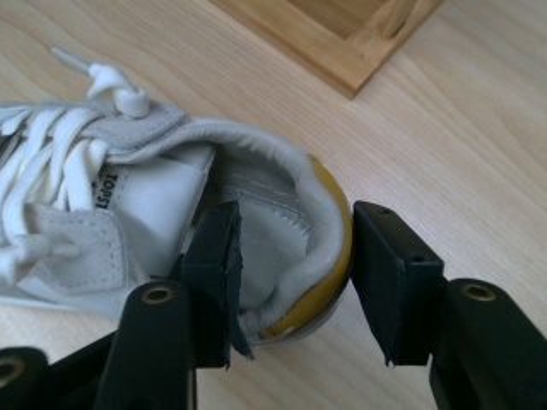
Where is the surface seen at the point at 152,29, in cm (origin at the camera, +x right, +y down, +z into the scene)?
(-6.0, -8.8, 18.4)

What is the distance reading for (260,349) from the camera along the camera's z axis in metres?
0.137

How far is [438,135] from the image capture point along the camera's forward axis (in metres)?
0.179

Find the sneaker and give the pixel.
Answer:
[76, 197]

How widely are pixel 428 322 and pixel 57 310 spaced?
12.6cm

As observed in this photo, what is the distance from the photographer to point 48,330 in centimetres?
13.1

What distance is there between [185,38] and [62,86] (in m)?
0.063

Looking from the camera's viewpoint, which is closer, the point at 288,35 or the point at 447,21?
the point at 288,35

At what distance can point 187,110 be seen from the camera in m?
0.170

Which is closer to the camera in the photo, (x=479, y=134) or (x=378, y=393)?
(x=378, y=393)

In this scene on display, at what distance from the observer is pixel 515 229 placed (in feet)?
0.543

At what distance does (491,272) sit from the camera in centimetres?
15.7

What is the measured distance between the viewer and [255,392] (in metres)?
0.132

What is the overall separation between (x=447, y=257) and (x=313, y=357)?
0.071 metres

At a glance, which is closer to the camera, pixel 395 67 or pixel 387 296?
pixel 387 296

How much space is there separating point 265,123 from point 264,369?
104 millimetres

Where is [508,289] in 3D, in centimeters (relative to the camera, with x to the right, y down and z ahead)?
(9.8, 3.5, 15.5)

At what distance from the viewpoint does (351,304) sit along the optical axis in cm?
14.6
